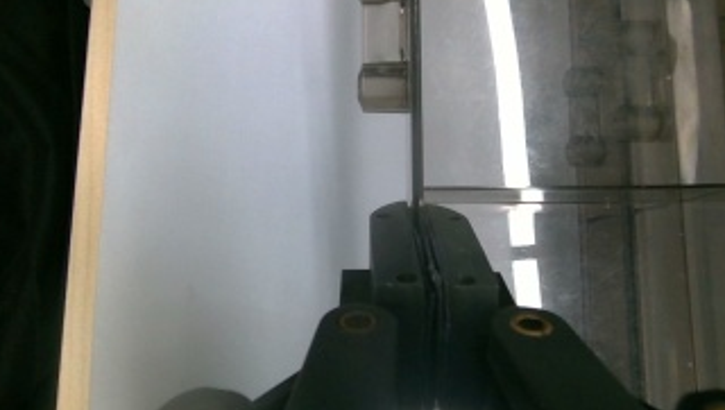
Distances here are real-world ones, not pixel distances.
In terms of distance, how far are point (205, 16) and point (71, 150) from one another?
13.9 centimetres

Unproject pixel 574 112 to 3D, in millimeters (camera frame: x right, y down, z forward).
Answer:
(80, -35, 186)

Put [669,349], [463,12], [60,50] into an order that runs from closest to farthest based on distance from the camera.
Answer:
[669,349], [463,12], [60,50]

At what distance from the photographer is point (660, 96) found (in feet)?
0.613

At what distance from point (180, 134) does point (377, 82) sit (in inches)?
4.66

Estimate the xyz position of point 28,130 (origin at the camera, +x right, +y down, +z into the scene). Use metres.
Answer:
(-0.189, -0.042, 0.281)

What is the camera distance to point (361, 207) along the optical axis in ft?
0.635

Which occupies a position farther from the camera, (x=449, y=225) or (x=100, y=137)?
(x=100, y=137)

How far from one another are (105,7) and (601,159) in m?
0.211

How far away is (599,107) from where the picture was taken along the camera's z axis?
7.31 inches

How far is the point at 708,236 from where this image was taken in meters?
0.180

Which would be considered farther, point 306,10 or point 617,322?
point 306,10

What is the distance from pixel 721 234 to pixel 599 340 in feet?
0.207

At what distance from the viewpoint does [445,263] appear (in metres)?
0.085

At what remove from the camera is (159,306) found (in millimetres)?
192

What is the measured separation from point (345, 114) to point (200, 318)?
0.322 feet

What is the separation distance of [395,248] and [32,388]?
28.4 cm

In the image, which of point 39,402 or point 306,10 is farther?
point 39,402

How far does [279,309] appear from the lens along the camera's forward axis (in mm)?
190

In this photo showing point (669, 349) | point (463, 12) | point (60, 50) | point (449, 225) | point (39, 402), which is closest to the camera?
point (449, 225)

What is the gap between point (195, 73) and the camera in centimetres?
20.4

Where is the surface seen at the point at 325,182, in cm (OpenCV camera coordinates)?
(-1.5, -0.9, 19.5)

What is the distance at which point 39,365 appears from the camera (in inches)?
10.86
